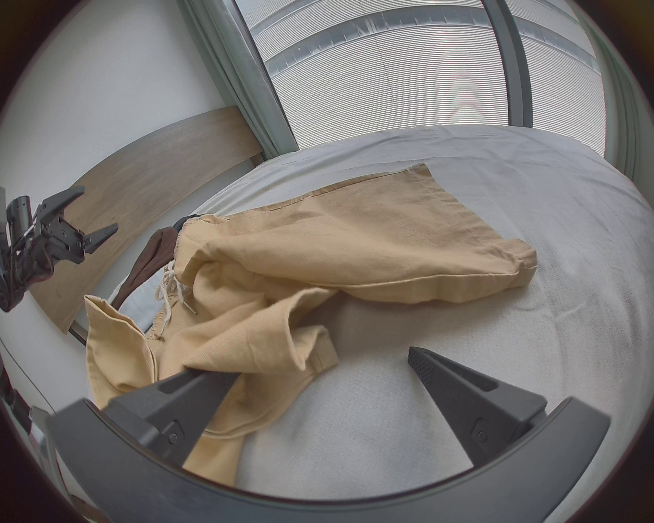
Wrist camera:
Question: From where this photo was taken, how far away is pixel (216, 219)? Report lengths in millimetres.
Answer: 328mm

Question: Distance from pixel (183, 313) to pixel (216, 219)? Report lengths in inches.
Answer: 8.8in

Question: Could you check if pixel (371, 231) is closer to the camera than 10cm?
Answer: no

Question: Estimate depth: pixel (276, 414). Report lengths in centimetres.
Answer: 8.2cm

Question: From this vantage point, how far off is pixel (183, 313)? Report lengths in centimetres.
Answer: 17.0cm

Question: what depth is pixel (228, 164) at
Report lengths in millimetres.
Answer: 880mm

